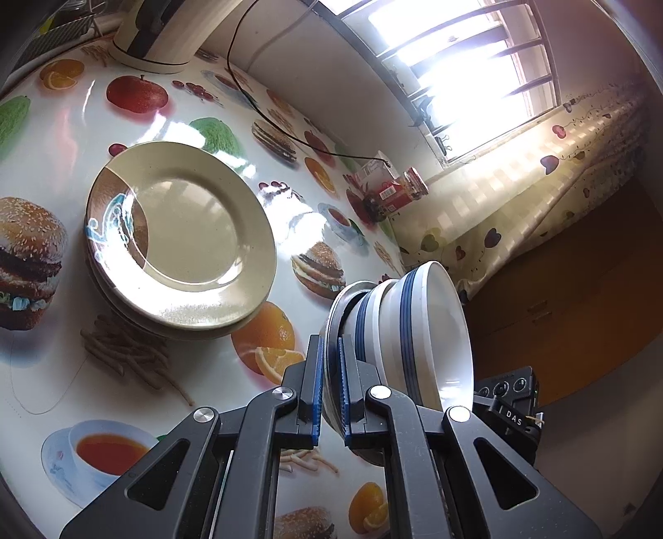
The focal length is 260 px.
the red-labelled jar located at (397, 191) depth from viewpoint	19.0 inches
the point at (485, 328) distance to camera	38.5 inches
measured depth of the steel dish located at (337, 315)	5.3 inches
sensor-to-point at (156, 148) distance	5.5 inches
